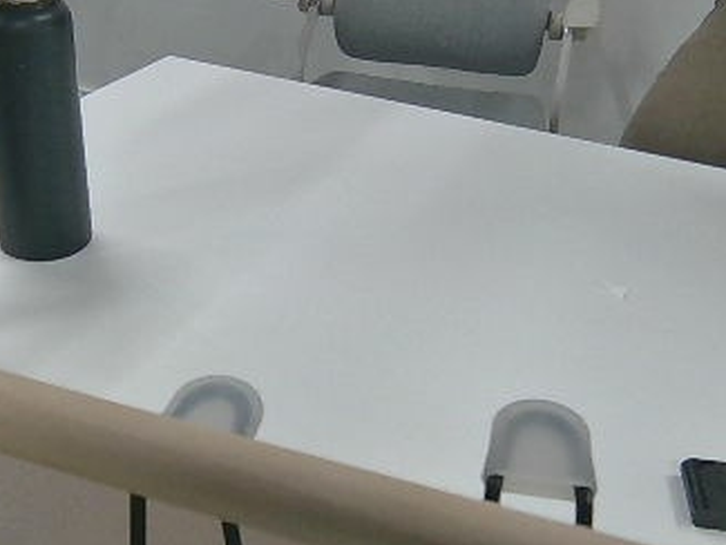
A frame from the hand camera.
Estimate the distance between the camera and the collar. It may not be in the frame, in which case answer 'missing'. missing
